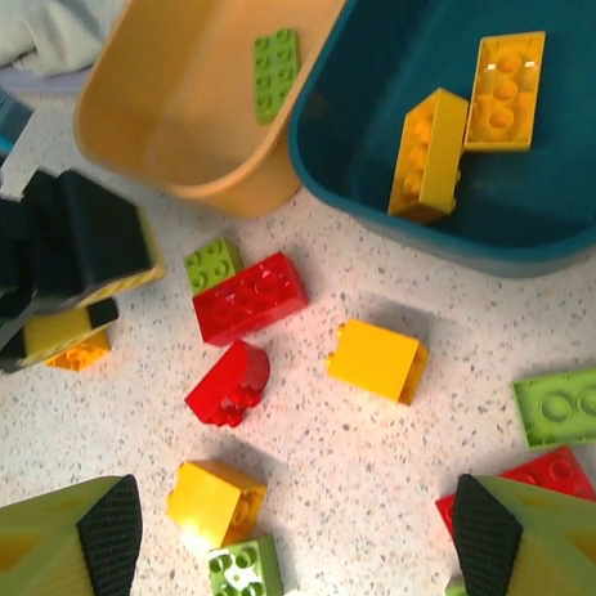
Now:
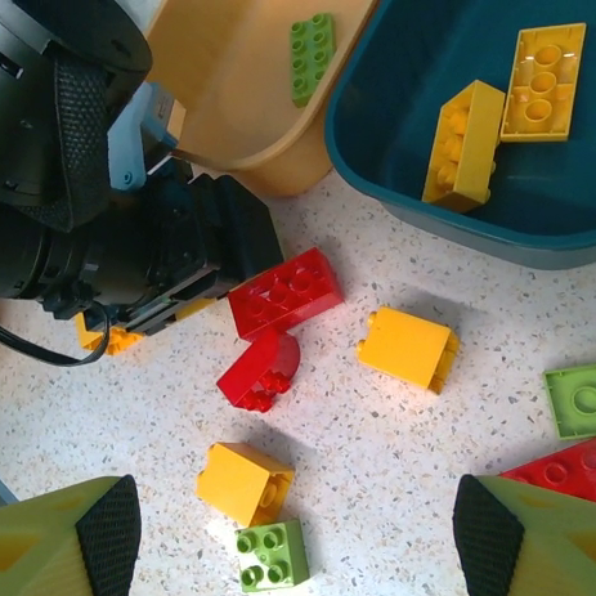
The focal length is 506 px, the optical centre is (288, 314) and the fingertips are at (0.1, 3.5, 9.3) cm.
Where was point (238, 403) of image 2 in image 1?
[208, 419]
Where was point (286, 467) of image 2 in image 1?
[258, 484]
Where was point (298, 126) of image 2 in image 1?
[264, 146]
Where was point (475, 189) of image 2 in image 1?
[441, 199]
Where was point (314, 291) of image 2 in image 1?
[280, 295]
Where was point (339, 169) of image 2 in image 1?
[305, 182]
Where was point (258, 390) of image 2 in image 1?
[227, 405]
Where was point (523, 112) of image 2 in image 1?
[486, 121]
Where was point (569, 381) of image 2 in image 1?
[537, 390]
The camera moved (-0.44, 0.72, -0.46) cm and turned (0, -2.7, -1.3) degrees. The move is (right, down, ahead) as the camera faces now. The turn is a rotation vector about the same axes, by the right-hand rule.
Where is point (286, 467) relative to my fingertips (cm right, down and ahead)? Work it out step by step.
In image 1: (258, 484)
Lens distortion: small
With the camera's turn undone = (258, 484) rotated by (0, 2.7, 1.3) degrees = (278, 483)
Shift in y = 483 - 467 = 16 px
Pixels from centre = 483 - 314 = 169 px
Depth = (focal length * move down - pixels from centre * move ahead) / shift = (506 * 0.72 - 169 * (-0.46)) / 16 = (364.32 - (-77.74)) / 16 = 442.06 / 16 = 27.6 cm
Right of the camera = (x - centre x) * depth / focal length = (286 - 288) * 27.6 / 506 = -0.1 cm
Down from the camera = (y - centre y) * depth / focal length = (467 - 314) * 27.6 / 506 = 8.3 cm
Offset = (right, down, depth) - fingertips = (-0.1, 8.3, 27.6) - (0.1, 3.5, 9.3) = (-0.2, 4.8, 18.3) cm
Between the fingers? no
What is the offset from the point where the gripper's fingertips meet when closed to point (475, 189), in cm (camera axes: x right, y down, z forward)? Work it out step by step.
In image 1: (441, 199)
Lens distortion: small
With the camera's turn undone = (441, 199) rotated by (0, 2.7, 1.3) degrees = (470, 201)
Shift in y = 201 - 189 = 12 px
Pixels from centre = 201 - 314 = -113 px
Depth = (focal length * move down - pixels from centre * move ahead) / shift = (506 * 0.72 - (-113) * (-0.46)) / 12 = (364.32 - 51.98) / 12 = 312.34 / 12 = 26.0 cm
Right of the camera = (x - centre x) * depth / focal length = (475 - 288) * 26.0 / 506 = 9.6 cm
Down from the camera = (y - centre y) * depth / focal length = (189 - 314) * 26.0 / 506 = -6.4 cm
Offset = (right, down, depth) - fingertips = (9.6, -6.4, 26.0) - (0.1, 3.5, 9.3) = (9.5, -9.9, 16.7) cm
Between the fingers? no
